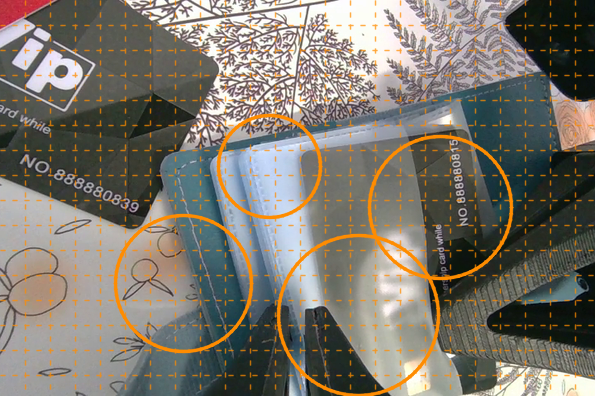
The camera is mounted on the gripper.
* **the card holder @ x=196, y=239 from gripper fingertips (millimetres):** 35
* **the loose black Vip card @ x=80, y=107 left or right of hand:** left
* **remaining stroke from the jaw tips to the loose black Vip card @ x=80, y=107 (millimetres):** 16
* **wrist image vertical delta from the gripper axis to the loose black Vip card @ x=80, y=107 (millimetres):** up 54
